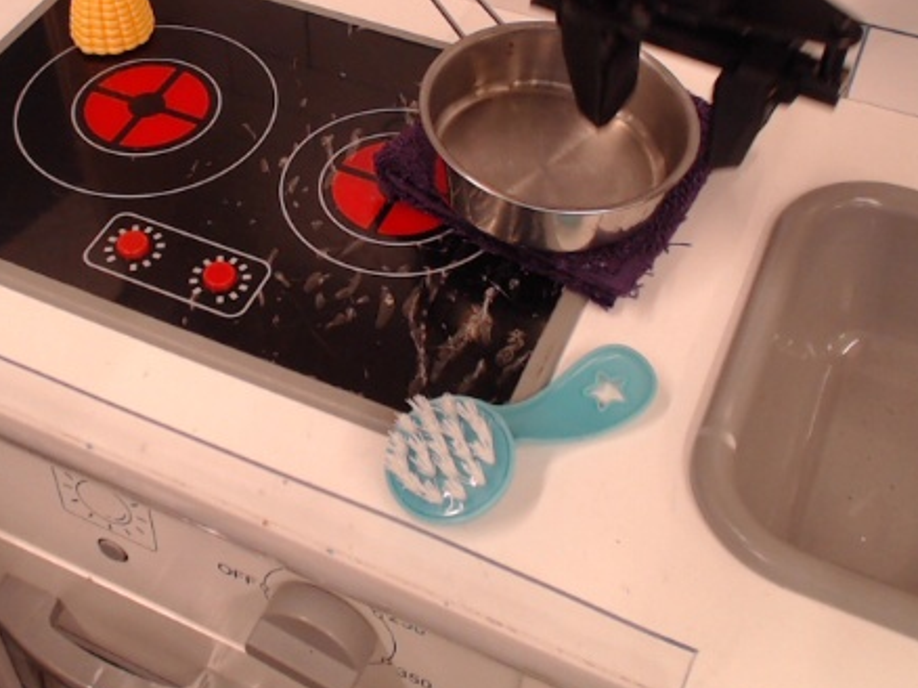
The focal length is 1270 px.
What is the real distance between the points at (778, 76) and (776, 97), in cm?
1.1
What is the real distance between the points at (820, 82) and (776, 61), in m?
0.014
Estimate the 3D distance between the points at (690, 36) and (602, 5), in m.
0.029
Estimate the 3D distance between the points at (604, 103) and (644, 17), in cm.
3.9
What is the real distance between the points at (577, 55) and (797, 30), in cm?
7.3
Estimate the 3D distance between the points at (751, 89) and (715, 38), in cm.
2.1
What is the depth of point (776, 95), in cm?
38.2
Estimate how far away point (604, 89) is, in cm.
41.9
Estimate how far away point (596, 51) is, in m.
0.403
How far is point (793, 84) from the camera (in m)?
0.377
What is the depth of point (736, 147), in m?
0.398
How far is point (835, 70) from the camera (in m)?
0.369
